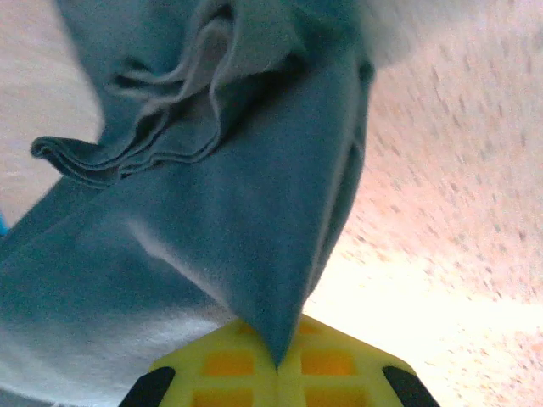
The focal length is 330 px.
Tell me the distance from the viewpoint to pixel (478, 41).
5.2 in.
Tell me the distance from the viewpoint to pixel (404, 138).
6.3 in.
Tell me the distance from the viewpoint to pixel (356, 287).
8.1 in.
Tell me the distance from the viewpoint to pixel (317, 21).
6.0 in.
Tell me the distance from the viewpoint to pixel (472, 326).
6.9 in.
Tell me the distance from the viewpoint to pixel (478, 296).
6.6 in.
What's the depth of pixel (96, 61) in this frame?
10.4 in.
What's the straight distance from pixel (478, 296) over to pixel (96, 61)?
12.2 in.
